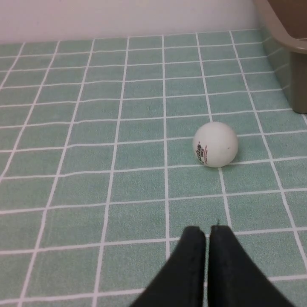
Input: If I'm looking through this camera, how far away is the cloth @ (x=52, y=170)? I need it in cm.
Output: 34.8
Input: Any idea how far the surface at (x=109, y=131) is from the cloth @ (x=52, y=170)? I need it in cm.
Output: 7.0
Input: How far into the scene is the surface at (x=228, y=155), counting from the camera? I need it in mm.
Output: 316
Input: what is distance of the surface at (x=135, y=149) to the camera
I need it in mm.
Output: 363
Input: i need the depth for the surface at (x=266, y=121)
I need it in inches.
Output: 15.0
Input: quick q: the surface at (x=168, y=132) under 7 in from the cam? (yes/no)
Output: No.
